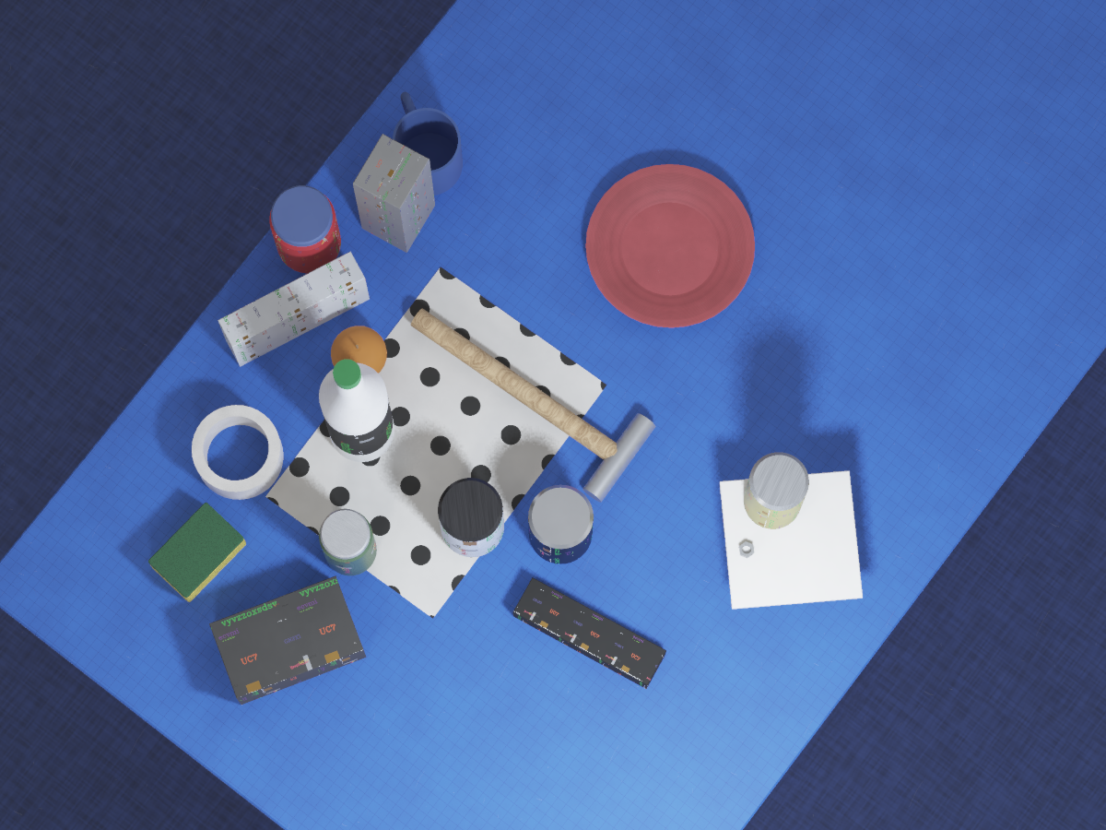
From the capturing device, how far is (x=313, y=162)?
4.955 metres

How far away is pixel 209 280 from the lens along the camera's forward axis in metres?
4.917

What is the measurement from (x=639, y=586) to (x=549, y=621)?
0.390ft

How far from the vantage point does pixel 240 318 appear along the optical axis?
12.620 feet

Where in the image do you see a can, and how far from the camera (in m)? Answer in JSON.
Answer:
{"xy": [776, 490], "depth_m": 3.688}

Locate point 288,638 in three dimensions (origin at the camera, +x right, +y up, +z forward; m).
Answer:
(-0.300, -0.254, 3.807)

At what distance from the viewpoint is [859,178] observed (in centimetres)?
398.7

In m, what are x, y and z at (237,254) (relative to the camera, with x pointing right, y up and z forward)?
(-0.465, 0.237, 4.925)

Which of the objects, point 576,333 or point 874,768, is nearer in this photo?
point 576,333

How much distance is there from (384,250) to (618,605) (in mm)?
507

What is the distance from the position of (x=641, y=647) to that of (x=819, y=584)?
0.715 feet

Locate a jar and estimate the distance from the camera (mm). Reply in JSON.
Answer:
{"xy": [347, 542], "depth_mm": 3773}

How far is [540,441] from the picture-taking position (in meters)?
3.918

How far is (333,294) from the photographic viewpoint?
3853mm

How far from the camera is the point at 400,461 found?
12.838 ft

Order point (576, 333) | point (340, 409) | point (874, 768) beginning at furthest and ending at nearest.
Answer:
point (874, 768), point (576, 333), point (340, 409)

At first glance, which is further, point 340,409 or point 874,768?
point 874,768

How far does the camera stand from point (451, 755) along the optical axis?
3.841m

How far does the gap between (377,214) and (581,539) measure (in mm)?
446
